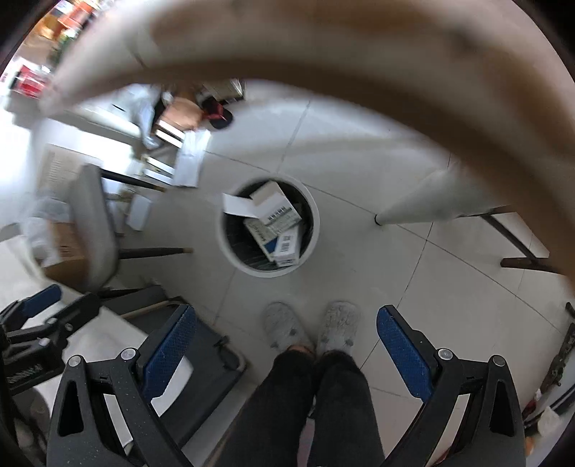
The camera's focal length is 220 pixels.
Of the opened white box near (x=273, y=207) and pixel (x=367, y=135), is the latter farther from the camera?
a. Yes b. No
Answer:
a
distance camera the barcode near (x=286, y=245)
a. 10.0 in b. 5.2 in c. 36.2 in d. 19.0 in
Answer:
d
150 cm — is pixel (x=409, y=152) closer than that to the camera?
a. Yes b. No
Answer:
a
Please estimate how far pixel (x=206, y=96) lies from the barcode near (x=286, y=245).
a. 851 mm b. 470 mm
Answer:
a
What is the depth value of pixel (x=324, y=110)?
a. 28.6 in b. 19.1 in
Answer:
a
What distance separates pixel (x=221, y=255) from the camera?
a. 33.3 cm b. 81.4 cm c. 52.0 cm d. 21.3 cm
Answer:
b
